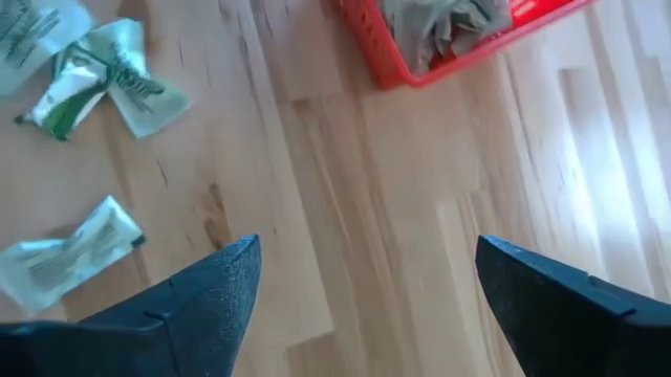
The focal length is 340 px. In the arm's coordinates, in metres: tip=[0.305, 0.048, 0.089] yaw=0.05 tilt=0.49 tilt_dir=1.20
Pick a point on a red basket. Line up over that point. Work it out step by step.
Red basket: pixel (383, 53)
Where the gripper would land: (320, 233)
Gap right in the picture ≈ 0.027 m
Gap up in the picture ≈ 0.098 m
Picture right, in the arm's axes = (cos(yaw), sin(yaw)) = (cos(0.05), sin(0.05)) = (0.999, 0.050)
Picture up, in the arm's axes = (-sin(yaw), cos(yaw)) = (-0.050, 0.999)
Move = gap right · picture right + gap up · picture up = 0.027 · (0.999, 0.050) + 0.098 · (-0.050, 0.999) = (0.022, 0.099) m
Goal = tip + move = (0.305, 0.048) + (0.022, 0.099) = (0.327, 0.147) m
Distance to move = √(0.022² + 0.099²) = 0.101 m
Lined up already (within 0.02 m)? 0.101 ≥ 0.02, so no
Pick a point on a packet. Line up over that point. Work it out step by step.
Packet: pixel (47, 266)
Where the gripper would land: (320, 233)
Gap right in the picture ≈ -0.140 m
Gap up in the picture ≈ -0.015 m
Picture right, in the arm's axes = (cos(yaw), sin(yaw)) = (cos(0.05), sin(0.05)) = (0.999, 0.050)
Picture up, in the arm's axes = (-sin(yaw), cos(yaw)) = (-0.050, 0.999)
Move = gap right · picture right + gap up · picture up = -0.140 · (0.999, 0.050) + (-0.015) · (-0.050, 0.999) = (-0.139, -0.022) m
Goal = tip + move = (0.305, 0.048) + (-0.139, -0.022) = (0.166, 0.026) m
Distance to move = √((-0.139)² + (-0.022)²) = 0.141 m
Lined up already (within 0.02 m)? 0.141 ≥ 0.02, so no
